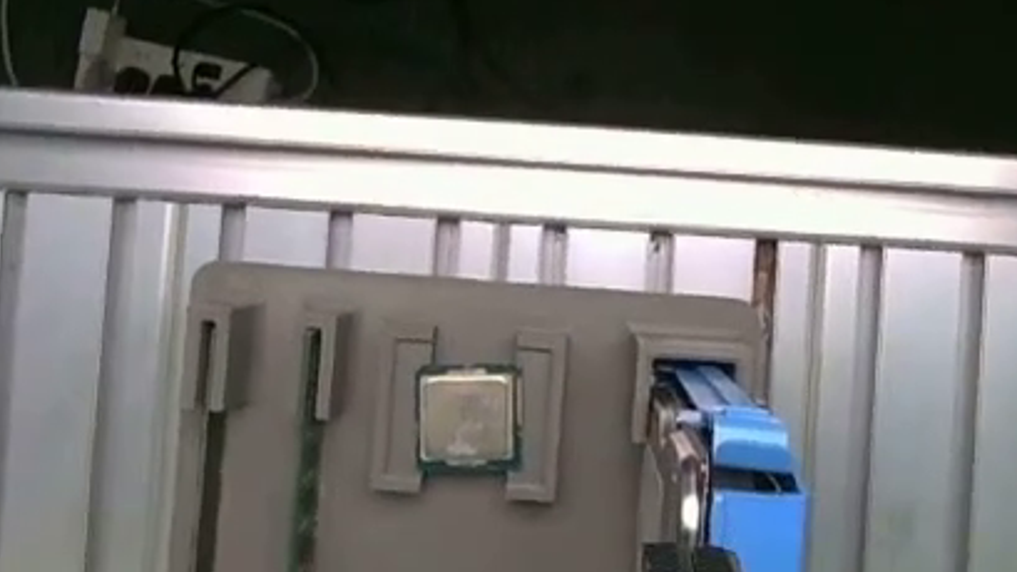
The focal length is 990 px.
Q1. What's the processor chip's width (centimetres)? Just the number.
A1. 3.5

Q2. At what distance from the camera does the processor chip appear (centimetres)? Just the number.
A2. 34.5

